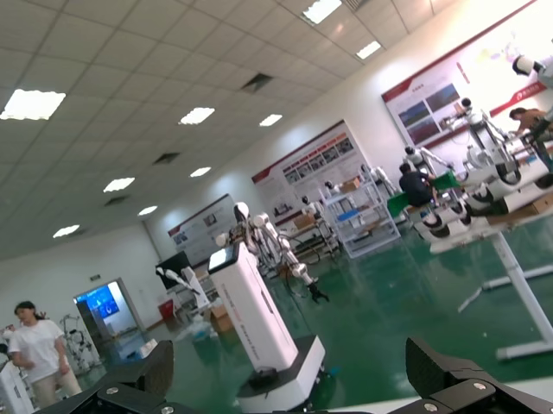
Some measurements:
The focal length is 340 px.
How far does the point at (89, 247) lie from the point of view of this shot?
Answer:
The point at (89, 247) sits about 7.17 m away.
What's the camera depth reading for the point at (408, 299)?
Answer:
About 3.02 m from the camera.
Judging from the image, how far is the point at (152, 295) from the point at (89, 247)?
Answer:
Around 1.70 m, point to point.
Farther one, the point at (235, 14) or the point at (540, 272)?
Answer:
My answer is the point at (235, 14).
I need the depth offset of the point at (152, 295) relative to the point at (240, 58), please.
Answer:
Depth difference is 2.78 m.
